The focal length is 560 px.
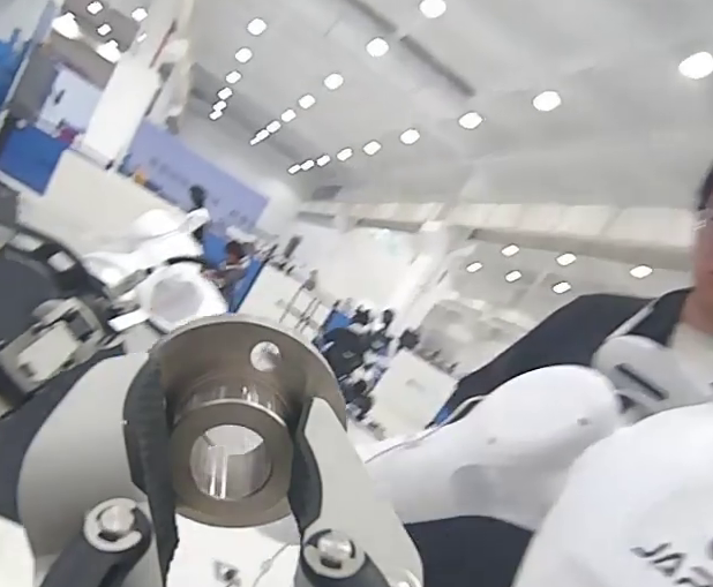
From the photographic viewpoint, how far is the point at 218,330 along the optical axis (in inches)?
5.11

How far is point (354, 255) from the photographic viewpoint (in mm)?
7276

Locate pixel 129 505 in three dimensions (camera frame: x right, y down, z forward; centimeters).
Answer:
(-3.6, 3.4, 8.2)

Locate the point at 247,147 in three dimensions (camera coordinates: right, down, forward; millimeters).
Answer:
(-1412, -1889, 7525)

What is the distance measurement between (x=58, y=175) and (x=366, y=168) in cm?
712.8

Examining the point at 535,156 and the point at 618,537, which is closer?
the point at 618,537

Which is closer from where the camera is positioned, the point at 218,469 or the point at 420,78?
the point at 218,469

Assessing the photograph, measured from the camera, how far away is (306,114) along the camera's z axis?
301.50 inches

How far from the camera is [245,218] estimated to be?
7115mm

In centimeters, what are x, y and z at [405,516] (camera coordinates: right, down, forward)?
(5.3, 22.0, 54.5)

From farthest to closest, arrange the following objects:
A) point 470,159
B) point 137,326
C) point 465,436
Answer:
point 470,159
point 465,436
point 137,326

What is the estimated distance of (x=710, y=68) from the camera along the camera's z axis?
5.062 metres

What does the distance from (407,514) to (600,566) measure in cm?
27.7

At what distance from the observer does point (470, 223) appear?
766.0 cm

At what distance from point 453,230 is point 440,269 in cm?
54.2

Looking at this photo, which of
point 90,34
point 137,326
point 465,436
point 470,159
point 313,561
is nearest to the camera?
point 313,561

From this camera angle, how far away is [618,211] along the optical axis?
699.8 centimetres

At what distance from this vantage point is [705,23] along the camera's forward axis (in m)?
4.723

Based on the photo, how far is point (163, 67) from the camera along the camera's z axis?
22.893ft

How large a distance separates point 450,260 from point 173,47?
4258 millimetres

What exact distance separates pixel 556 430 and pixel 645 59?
222.42 inches

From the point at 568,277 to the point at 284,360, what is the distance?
25.444ft

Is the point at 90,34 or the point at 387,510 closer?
the point at 387,510
